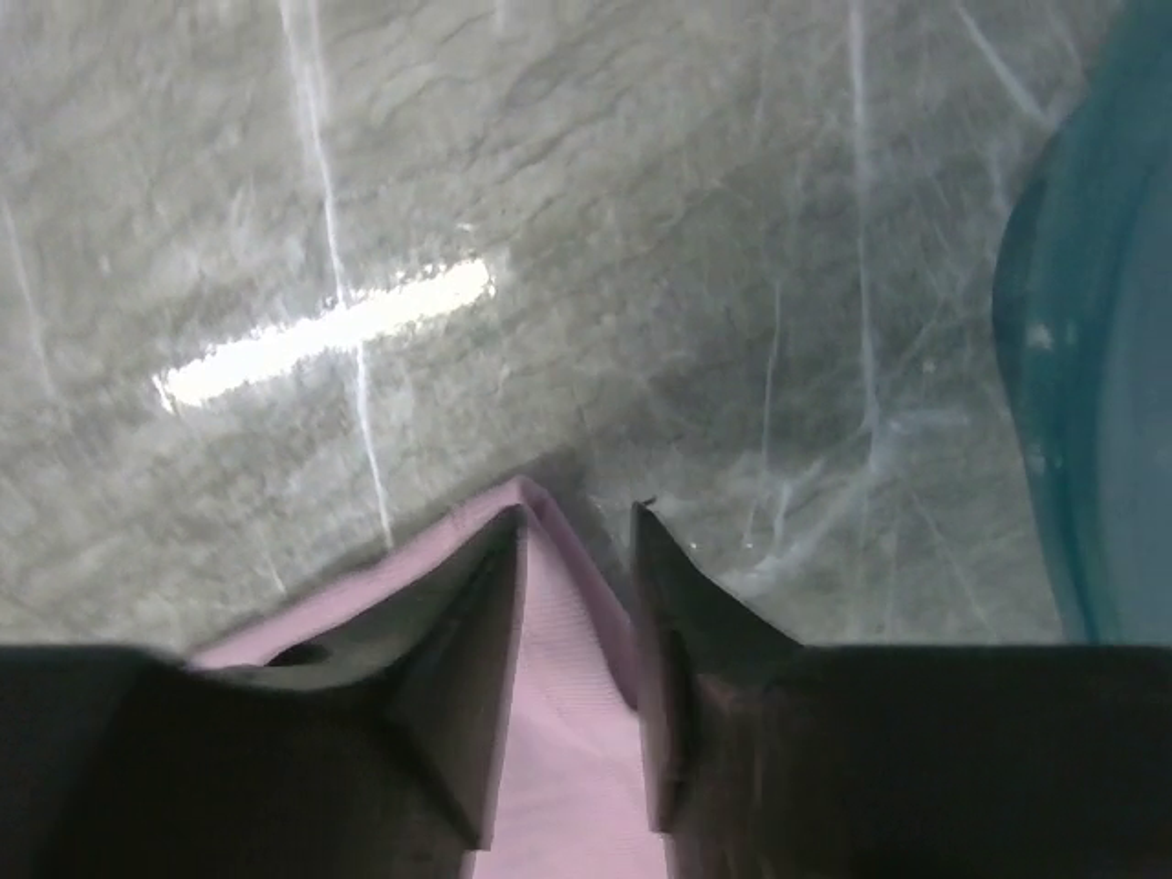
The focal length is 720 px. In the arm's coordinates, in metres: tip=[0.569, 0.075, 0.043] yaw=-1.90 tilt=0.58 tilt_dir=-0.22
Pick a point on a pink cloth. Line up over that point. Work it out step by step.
Pink cloth: at (572, 804)
Spot straight below the gripper: (586, 483)
Offset right in the image ≈ -0.006 m
Offset up in the image ≈ -0.097 m
Image right, in the arm's axes = (cos(yaw), sin(yaw)) = (cos(-1.90), sin(-1.90)) = (-0.323, -0.946)
Image up, in the arm's axes = (-sin(yaw), cos(yaw)) = (0.946, -0.323)
Move = offset right * image right + offset up * image up = -0.006 * (-0.323, -0.946) + (-0.097) * (0.946, -0.323) = (-0.090, 0.037) m
Target = tip + move = (0.569, 0.075) + (-0.090, 0.037) = (0.479, 0.112) m
Length of the move = sqrt((-0.090)^2 + 0.037^2) = 0.097 m
Lined up already (within 0.02 m)? 0.097 >= 0.02, so no
